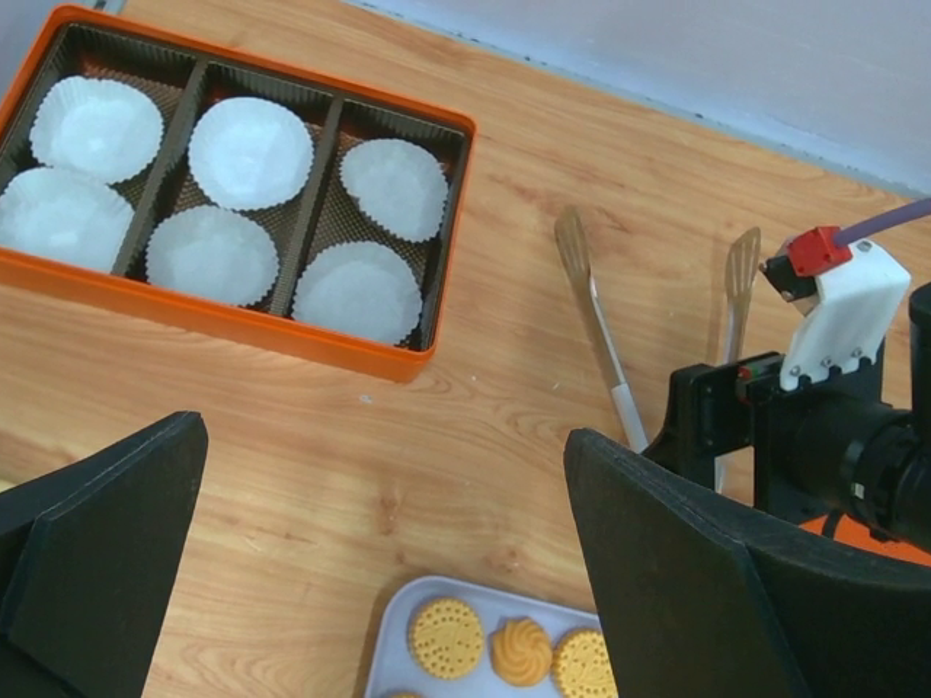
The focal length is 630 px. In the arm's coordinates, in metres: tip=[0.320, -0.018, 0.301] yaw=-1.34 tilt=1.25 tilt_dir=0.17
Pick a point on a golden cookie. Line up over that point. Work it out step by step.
Golden cookie: pixel (444, 633)
Spot straight below the gripper: (315, 539)
Gap right in the image ~ 0.084 m
Gap up in the image ~ -0.056 m
Image right, in the arm's axes = (cos(yaw), sin(yaw)) = (cos(-1.34), sin(-1.34)) = (0.229, -0.973)
Image up, in the arm's axes = (-sin(yaw), cos(yaw)) = (0.973, 0.229)
Move = gap right * image right + gap up * image up = 0.084 * (0.229, -0.973) + (-0.056) * (0.973, 0.229) = (-0.035, -0.095) m
Target = tip + move = (0.320, -0.018) + (-0.035, -0.095) = (0.285, -0.113) m
Length of the move = sqrt((-0.035)**2 + (-0.095)**2) = 0.101 m
Already lined up (within 0.02 m)? 0.101 >= 0.02, so no
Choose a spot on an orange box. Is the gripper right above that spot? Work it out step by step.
Orange box: pixel (186, 71)
Spot straight below the gripper: (315, 539)
Gap right in the image ~ -0.120 m
Gap up in the image ~ 0.335 m
Image right, in the arm's axes = (cos(yaw), sin(yaw)) = (cos(-1.34), sin(-1.34)) = (0.229, -0.973)
Image up, in the arm's axes = (-sin(yaw), cos(yaw)) = (0.973, 0.229)
Move = gap right * image right + gap up * image up = -0.120 * (0.229, -0.973) + 0.335 * (0.973, 0.229) = (0.298, 0.193) m
Target = tip + move = (0.320, -0.018) + (0.298, 0.193) = (0.618, 0.175) m
Length of the move = sqrt(0.298**2 + 0.193**2) = 0.355 m
Lined up (within 0.02 m)? 0.355 >= 0.02, so no
